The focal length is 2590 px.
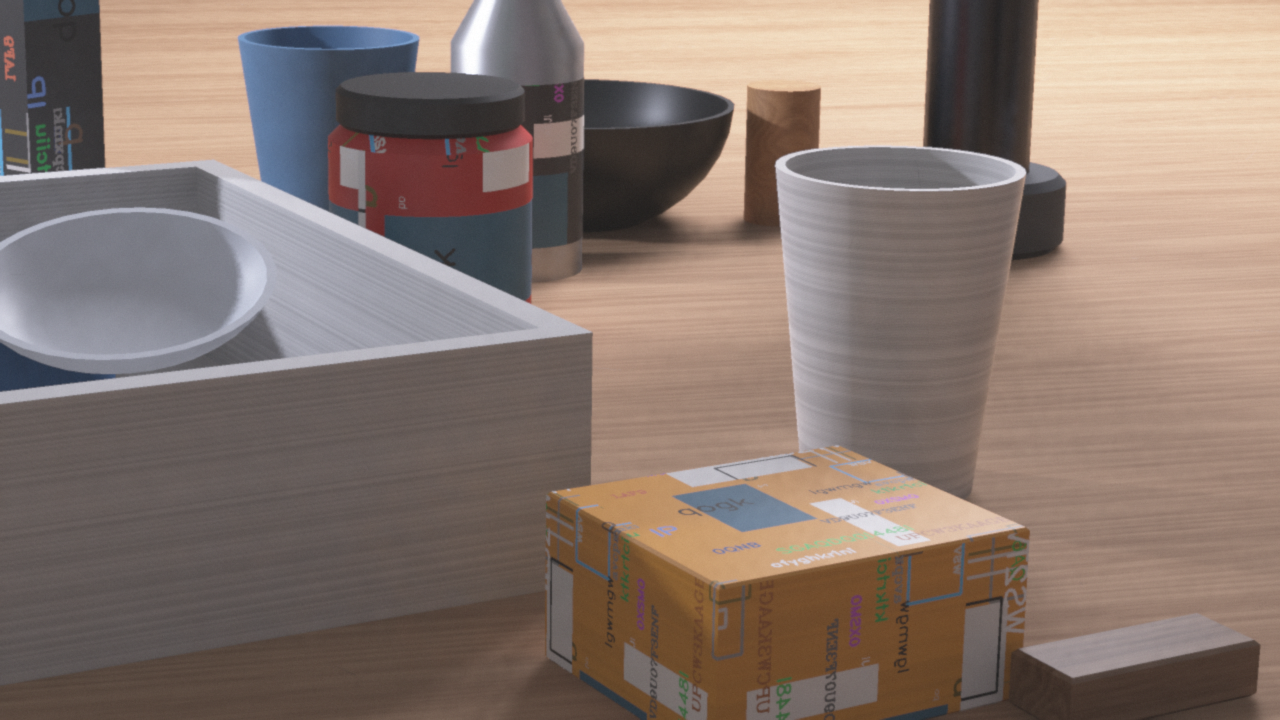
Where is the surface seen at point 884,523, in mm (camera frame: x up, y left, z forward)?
(-42, -62, 661)

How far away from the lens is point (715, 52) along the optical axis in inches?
72.40

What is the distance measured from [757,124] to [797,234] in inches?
17.34

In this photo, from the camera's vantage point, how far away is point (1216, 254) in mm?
1206

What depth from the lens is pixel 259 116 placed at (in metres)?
1.191

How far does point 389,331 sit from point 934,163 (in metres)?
0.188

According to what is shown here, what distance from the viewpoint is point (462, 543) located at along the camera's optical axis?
0.728 meters

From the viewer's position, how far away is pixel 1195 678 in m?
0.663

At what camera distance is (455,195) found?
0.953m

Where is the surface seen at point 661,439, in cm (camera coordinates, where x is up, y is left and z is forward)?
(-2.7, -0.7, 89.6)

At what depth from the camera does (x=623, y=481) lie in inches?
27.23

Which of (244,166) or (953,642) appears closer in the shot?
(953,642)

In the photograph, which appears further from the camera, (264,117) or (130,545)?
(264,117)

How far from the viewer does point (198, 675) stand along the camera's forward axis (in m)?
0.678

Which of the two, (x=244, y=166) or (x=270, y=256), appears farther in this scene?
(x=244, y=166)

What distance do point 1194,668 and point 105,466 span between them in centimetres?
28.4

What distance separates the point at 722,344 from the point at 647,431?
129mm
